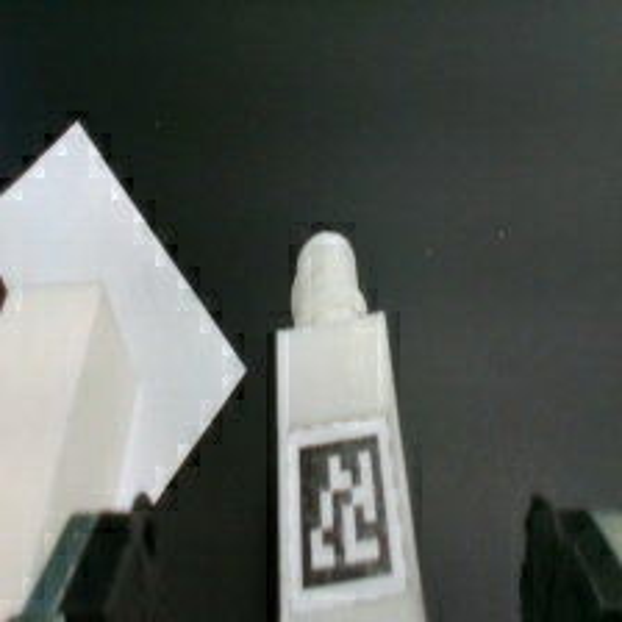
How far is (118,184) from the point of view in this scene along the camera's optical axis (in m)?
0.20

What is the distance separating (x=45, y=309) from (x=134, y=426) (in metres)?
0.03

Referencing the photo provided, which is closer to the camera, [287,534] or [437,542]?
[287,534]

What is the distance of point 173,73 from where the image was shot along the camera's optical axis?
0.746 ft

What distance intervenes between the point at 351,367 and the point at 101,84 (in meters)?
0.18

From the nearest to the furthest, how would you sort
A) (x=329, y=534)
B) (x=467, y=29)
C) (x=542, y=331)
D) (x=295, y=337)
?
(x=329, y=534)
(x=295, y=337)
(x=542, y=331)
(x=467, y=29)

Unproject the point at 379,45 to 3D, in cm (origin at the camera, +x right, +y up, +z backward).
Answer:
(3.2, 7.3, -22.0)

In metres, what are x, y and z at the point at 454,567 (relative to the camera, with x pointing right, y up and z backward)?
(0.039, -0.041, -0.124)

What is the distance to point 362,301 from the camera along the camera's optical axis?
0.14m

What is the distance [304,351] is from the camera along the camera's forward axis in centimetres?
11.8

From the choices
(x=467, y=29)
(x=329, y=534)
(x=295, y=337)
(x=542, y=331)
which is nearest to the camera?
(x=329, y=534)

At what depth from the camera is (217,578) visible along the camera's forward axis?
0.13 m

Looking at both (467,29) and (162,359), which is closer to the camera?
(162,359)

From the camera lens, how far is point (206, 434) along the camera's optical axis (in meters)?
0.15

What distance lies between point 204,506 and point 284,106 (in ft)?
0.38

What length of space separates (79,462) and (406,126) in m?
0.15

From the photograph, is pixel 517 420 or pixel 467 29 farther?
pixel 467 29

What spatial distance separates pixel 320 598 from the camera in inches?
3.70

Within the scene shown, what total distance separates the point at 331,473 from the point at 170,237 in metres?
0.11

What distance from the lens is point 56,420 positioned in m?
0.12

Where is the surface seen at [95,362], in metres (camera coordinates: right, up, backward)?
(-0.065, -0.009, -0.131)

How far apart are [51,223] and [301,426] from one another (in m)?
0.14

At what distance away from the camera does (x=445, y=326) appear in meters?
0.15
